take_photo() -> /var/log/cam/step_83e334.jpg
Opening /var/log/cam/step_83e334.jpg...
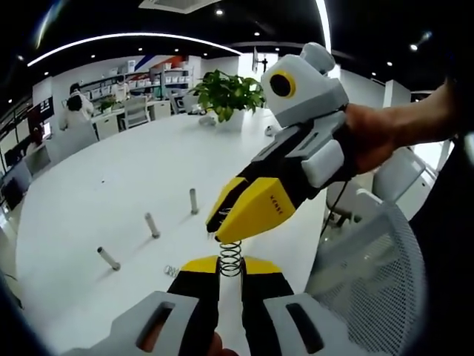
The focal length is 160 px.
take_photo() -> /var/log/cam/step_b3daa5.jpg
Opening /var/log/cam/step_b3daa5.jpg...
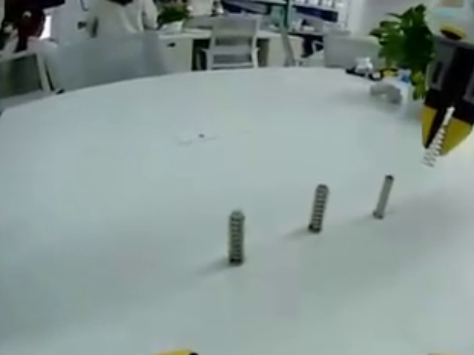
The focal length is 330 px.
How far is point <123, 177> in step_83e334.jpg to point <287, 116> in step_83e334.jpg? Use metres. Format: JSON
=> {"answer_m": 0.486}
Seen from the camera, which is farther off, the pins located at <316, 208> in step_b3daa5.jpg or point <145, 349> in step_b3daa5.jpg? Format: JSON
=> {"answer": "pins located at <316, 208> in step_b3daa5.jpg"}
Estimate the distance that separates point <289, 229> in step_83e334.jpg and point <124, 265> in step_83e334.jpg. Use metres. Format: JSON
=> {"answer_m": 0.323}
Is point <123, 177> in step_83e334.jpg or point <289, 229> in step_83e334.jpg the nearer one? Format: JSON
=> {"answer": "point <289, 229> in step_83e334.jpg"}
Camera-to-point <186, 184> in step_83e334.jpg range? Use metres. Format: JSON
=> {"answer_m": 0.401}
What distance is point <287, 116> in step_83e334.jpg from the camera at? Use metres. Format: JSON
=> {"answer_m": 0.141}
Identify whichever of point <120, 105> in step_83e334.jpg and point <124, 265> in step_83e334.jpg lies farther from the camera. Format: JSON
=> {"answer": "point <120, 105> in step_83e334.jpg"}
